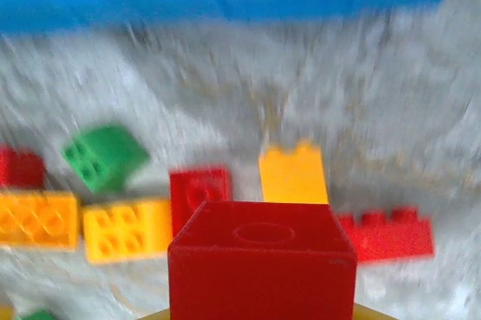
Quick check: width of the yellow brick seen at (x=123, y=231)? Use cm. 3.3 centimetres
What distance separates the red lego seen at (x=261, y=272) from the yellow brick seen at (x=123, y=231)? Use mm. 169 millimetres
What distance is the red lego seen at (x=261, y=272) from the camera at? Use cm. 5.8 centimetres
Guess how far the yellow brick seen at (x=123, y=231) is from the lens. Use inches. 8.2 inches
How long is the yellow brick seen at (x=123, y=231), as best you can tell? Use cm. 5.1 centimetres
